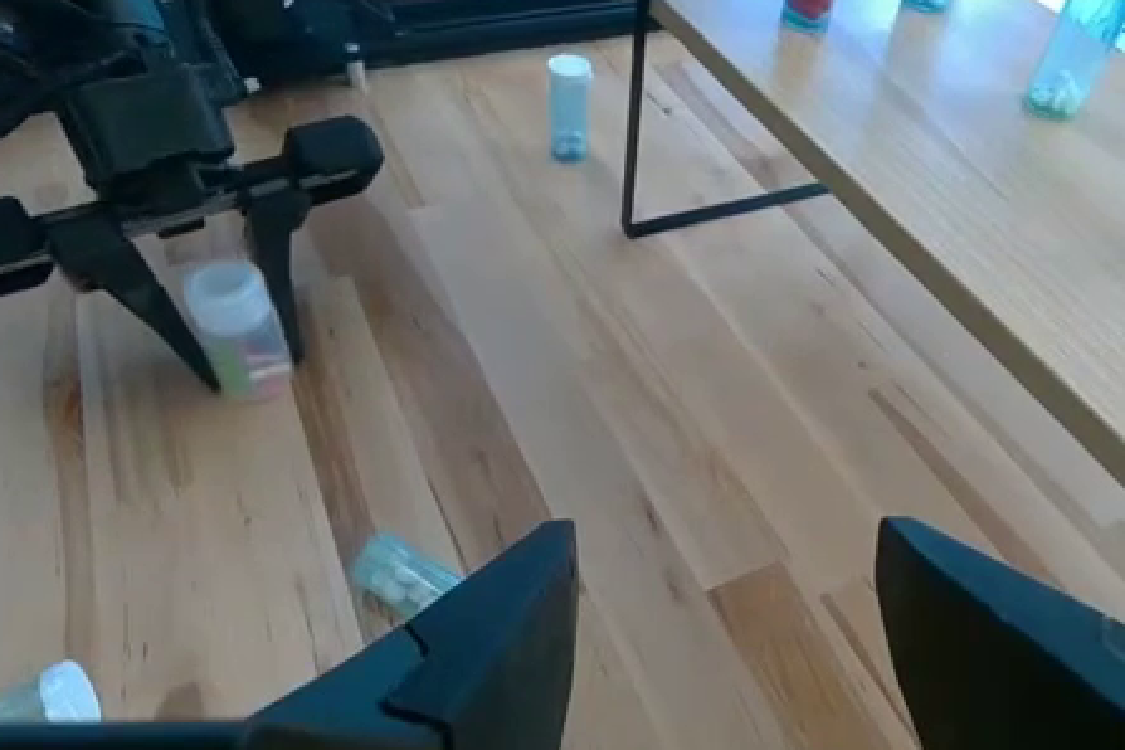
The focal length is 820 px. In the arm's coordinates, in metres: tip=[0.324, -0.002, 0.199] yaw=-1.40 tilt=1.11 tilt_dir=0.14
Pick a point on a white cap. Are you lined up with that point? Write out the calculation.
White cap: at (225, 285)
Spot straight below the gripper: below the picture
Error right in the picture ≈ -0.192 m
Error up in the picture ≈ 0.217 m
Picture right, in the arm's axes = (cos(yaw), sin(yaw)) = (cos(-1.40), sin(-1.40)) = (0.170, -0.985)
Picture up, in the arm's axes = (-sin(yaw), cos(yaw)) = (0.985, 0.170)
Move = error right · picture right + error up · picture up = -0.192 · (0.170, -0.985) + 0.217 · (0.985, 0.170) = (0.181, 0.226) m
Target = tip + move = (0.324, -0.002) + (0.181, 0.226) = (0.505, 0.224) m
Distance to move = √(0.181² + 0.226²) = 0.290 m
Lined up (within 0.02 m)? 0.290 ≥ 0.02, so no
